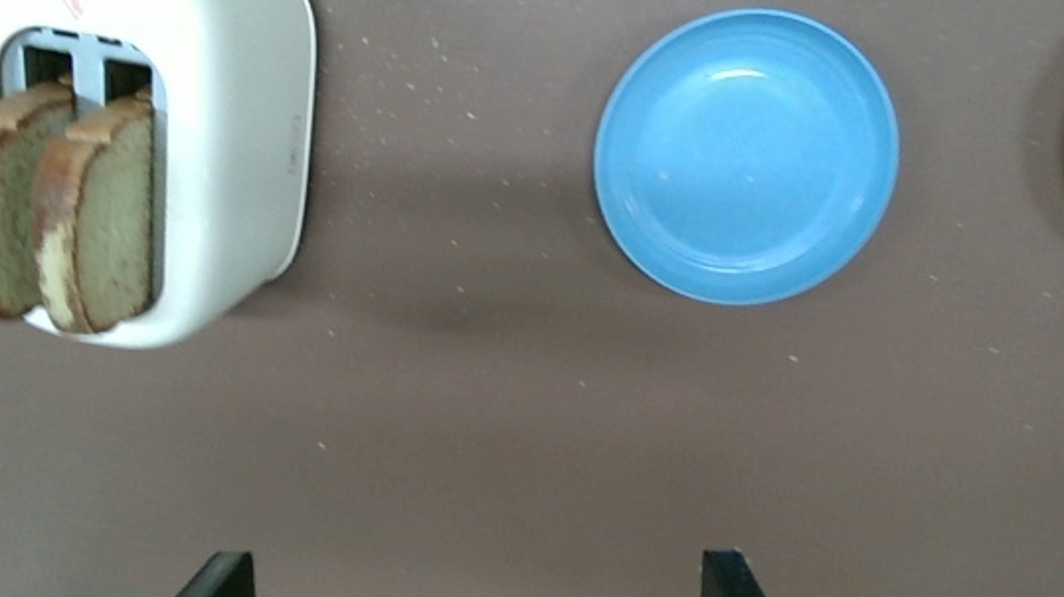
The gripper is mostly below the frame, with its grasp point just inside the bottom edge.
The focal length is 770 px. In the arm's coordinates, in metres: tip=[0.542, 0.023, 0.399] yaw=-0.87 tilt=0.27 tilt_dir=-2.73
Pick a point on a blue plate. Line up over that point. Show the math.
Blue plate: pixel (748, 143)
Spot straight below the gripper: (557, 174)
Gap right in the image ≈ 0.132 m
Gap up in the image ≈ 0.023 m
Image right, in the arm's axes = (cos(yaw), sin(yaw)) = (cos(-0.87), sin(-0.87)) = (0.645, -0.764)
Image up, in the arm's axes = (-sin(yaw), cos(yaw)) = (0.764, 0.645)
Move = gap right · image right + gap up · image up = 0.132 · (0.645, -0.764) + 0.023 · (0.764, 0.645) = (0.103, -0.086) m
New position = tip + move = (0.542, 0.023) + (0.103, -0.086) = (0.645, -0.063) m
Length of the move = √(0.103² + (-0.086)²) = 0.134 m
Lined up before moving (within 0.02 m)? 0.134 ≥ 0.02, so no
